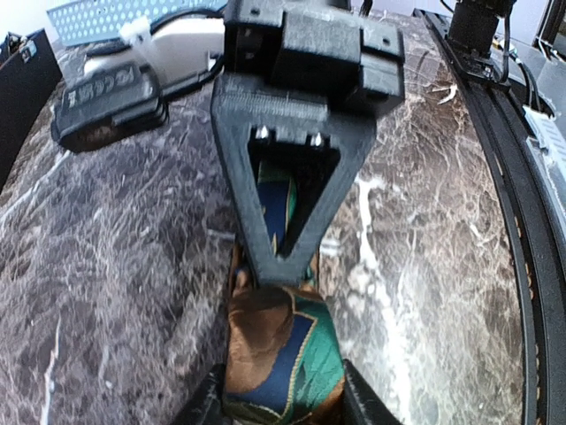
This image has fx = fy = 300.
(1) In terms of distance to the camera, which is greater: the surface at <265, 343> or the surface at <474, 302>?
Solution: The surface at <474, 302>.
